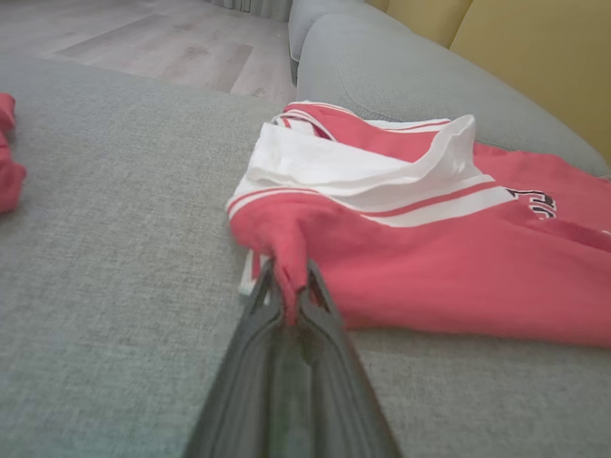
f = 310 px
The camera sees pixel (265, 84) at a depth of 149 cm.
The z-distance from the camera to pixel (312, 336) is 7 cm.
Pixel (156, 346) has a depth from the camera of 9 cm.
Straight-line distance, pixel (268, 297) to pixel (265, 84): 158 cm.
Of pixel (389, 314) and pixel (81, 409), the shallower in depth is pixel (81, 409).
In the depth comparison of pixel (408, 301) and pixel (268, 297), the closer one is pixel (268, 297).
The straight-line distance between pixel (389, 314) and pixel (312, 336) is 4 cm.
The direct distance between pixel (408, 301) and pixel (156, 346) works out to 8 cm.
